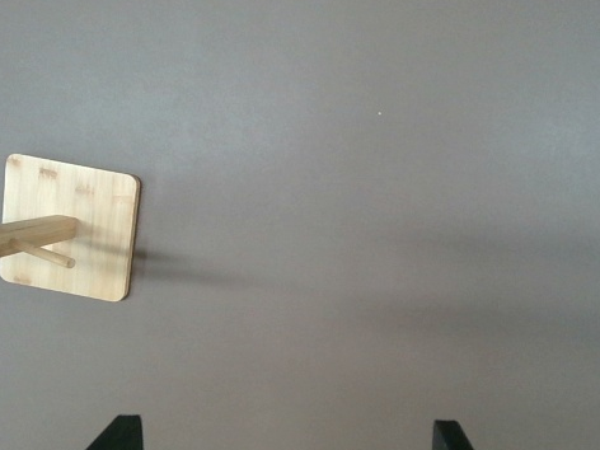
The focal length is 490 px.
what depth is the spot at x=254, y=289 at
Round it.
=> Approximately 62 centimetres
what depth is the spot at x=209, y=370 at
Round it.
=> Approximately 63 centimetres
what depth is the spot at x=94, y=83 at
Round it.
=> Approximately 61 centimetres
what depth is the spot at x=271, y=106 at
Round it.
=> Approximately 59 centimetres
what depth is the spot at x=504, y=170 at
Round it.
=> Approximately 58 centimetres
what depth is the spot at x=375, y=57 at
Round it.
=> Approximately 58 centimetres
